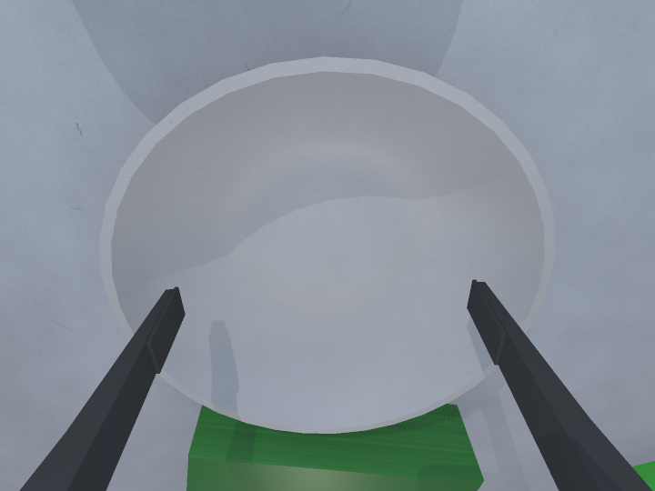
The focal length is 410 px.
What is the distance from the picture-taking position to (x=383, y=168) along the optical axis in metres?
0.132

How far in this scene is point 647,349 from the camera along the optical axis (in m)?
0.184

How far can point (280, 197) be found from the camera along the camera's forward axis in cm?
13.6

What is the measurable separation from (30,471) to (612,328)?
0.296m

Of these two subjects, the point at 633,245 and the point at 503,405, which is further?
the point at 503,405

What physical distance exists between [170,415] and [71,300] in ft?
0.247

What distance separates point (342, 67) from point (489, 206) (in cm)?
6.4

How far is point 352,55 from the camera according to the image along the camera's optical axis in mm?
118

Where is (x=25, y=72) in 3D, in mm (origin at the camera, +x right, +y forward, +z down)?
(-87, 118, -50)

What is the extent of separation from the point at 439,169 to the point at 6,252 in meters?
0.155

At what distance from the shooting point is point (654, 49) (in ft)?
0.394

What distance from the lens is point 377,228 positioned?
0.143 meters

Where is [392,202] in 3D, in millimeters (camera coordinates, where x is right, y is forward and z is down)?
(22, 138, -15)

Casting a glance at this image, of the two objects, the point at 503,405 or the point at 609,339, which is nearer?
the point at 609,339

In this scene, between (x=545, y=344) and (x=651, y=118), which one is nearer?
(x=651, y=118)

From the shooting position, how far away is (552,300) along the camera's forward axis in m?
0.168

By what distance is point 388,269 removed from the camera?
0.499 ft
